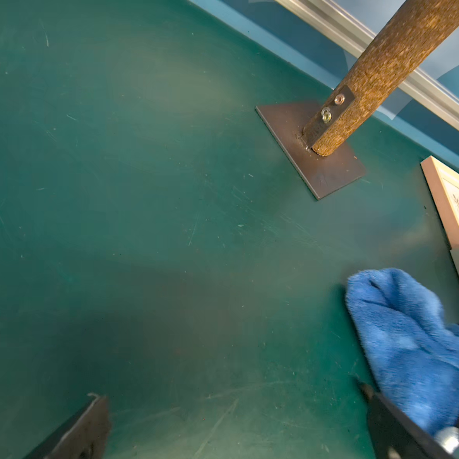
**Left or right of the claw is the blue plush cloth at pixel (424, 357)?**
From what I can see, right.

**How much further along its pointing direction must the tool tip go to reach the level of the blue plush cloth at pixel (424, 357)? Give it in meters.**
It's 0.090m.

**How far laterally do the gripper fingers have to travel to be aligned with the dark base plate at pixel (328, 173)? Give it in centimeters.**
About 11.6cm right.

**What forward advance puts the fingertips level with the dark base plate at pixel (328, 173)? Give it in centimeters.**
Looks like 27.4cm.

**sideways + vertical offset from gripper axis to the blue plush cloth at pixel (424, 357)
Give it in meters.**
The gripper should go 0.154m right and 0.090m down.

